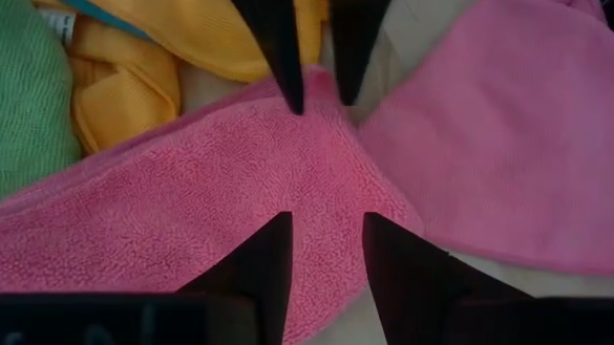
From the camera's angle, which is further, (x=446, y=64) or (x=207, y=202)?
(x=446, y=64)

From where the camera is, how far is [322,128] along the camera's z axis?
0.663 ft

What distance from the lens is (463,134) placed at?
221 millimetres

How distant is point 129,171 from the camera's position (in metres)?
0.186

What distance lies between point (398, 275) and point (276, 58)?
0.385 ft

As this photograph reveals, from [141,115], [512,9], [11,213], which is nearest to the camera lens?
[11,213]

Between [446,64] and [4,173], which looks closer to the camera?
[4,173]

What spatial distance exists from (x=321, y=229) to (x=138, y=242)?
0.332 feet

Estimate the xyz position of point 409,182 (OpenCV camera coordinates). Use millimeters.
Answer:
(63, 6, 211)

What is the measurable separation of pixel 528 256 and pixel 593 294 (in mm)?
44

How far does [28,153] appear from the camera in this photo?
171mm

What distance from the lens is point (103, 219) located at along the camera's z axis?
0.592 ft

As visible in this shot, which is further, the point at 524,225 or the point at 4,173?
the point at 524,225

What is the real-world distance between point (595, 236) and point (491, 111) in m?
0.096

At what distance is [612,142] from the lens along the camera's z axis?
8.43 inches

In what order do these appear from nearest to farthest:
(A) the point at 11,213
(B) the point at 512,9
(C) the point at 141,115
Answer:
(A) the point at 11,213 → (C) the point at 141,115 → (B) the point at 512,9

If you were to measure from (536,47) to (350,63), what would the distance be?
0.141 m

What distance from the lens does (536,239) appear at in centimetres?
20.4

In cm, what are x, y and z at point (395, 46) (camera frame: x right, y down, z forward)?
(6.3, -9.1, 24.5)

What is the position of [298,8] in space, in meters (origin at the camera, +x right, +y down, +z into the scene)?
(-0.006, -0.113, 0.234)

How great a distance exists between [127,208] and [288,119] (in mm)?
104

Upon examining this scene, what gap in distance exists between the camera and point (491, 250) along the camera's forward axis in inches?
7.95

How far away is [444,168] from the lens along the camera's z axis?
215mm
